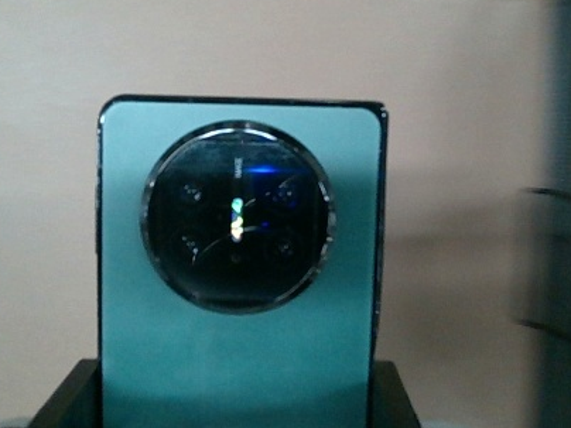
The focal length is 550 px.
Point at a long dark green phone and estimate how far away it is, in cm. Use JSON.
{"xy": [239, 206], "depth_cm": 13.4}
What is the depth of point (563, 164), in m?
0.348
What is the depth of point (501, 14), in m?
0.347
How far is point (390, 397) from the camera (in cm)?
13.1
